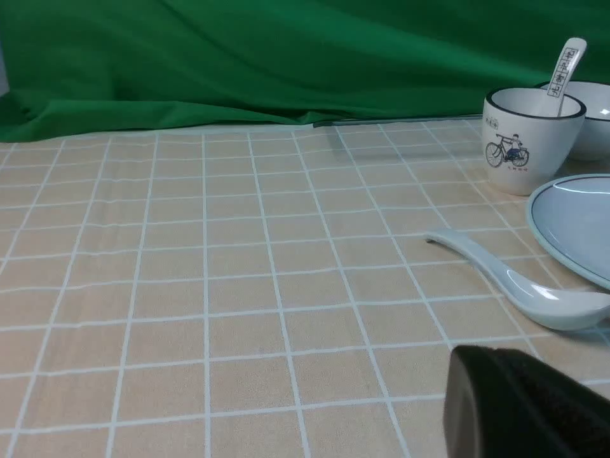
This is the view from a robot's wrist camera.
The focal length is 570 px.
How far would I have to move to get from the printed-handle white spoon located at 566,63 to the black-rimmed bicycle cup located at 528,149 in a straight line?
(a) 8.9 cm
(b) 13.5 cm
(a)
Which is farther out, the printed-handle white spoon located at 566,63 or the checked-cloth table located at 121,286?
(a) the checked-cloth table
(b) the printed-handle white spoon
(b)
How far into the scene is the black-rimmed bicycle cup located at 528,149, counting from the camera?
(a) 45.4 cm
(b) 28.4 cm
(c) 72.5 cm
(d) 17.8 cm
(a)
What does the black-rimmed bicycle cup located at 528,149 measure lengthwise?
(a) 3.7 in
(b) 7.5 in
(a)
